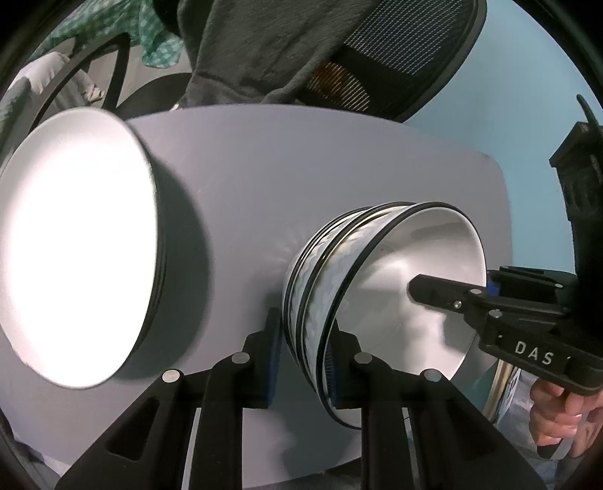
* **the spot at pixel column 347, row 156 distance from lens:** 17.9 cm.
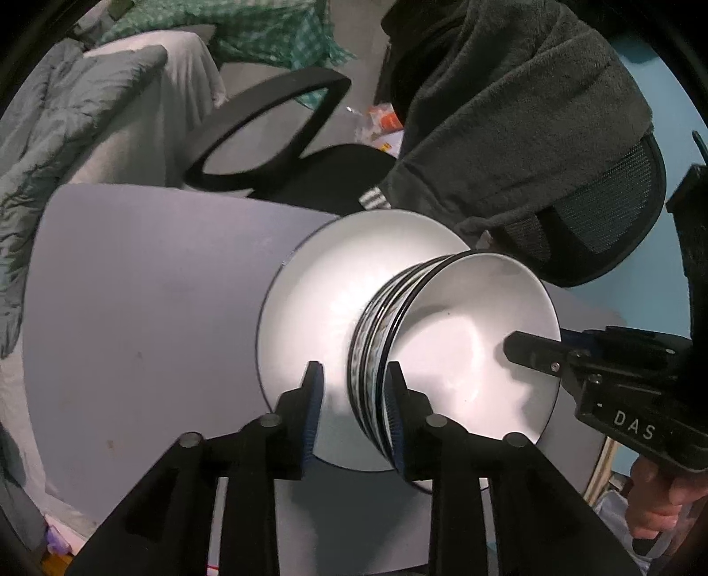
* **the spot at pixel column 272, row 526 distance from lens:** 4.3 cm.
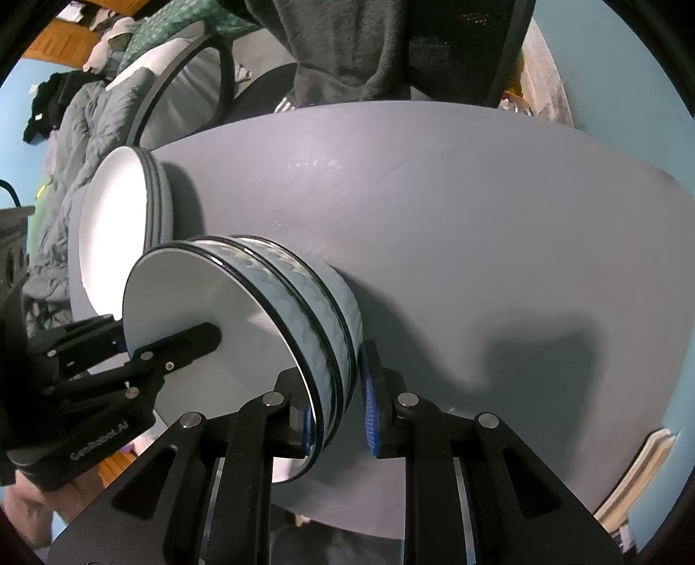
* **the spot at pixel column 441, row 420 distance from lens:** 6.4 cm.
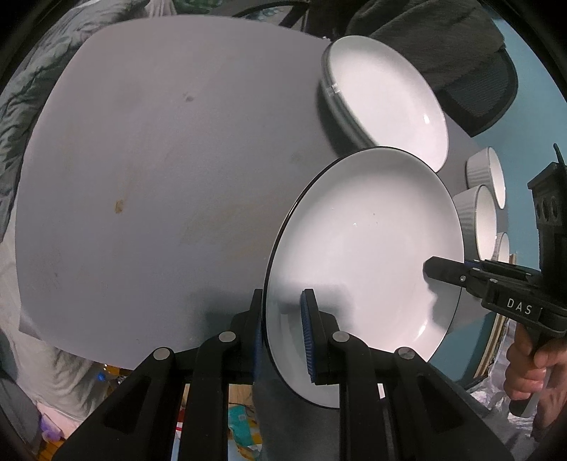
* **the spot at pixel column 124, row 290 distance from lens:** 12.7 cm.
